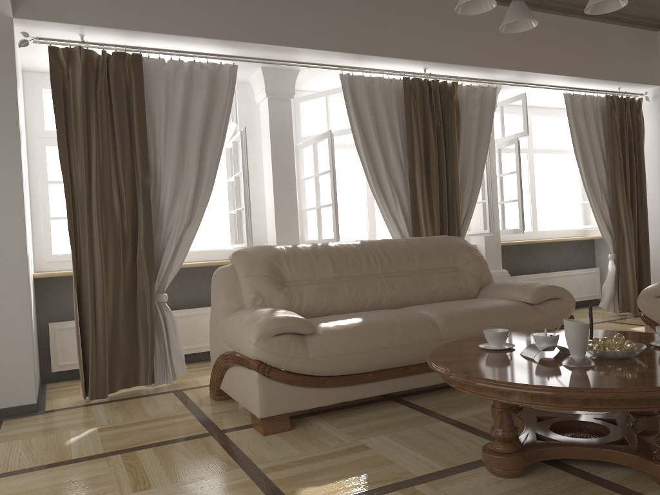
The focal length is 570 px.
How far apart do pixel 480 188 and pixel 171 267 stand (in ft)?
10.1

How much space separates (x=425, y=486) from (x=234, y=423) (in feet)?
3.94

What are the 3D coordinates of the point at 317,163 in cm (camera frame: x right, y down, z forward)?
(-11, -72, 487)

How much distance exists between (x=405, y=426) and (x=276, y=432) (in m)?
0.61

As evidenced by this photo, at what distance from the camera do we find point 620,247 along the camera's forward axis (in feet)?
18.6

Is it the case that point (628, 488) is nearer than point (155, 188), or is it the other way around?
point (628, 488)

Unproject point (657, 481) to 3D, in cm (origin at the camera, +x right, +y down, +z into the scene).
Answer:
(110, 78, 191)

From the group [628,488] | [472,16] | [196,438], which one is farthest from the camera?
[472,16]

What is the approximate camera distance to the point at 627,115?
5787 millimetres

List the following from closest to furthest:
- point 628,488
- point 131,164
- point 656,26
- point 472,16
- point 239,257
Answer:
point 628,488
point 239,257
point 131,164
point 472,16
point 656,26

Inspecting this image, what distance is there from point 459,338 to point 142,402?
6.27ft

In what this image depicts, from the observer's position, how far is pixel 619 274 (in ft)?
18.7

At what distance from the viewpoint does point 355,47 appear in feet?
14.1

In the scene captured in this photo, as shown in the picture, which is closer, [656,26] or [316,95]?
[316,95]

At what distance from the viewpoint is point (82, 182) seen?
11.7ft

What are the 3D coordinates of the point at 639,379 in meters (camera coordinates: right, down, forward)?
(0.98, 0.42, 1.80)

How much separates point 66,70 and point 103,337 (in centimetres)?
167

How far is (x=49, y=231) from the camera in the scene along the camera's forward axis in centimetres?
427

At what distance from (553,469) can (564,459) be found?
4.4 inches

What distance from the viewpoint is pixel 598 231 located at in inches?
260

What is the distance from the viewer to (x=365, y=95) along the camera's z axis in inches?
177

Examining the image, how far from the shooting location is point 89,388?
3.51 metres

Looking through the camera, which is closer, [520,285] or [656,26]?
[520,285]
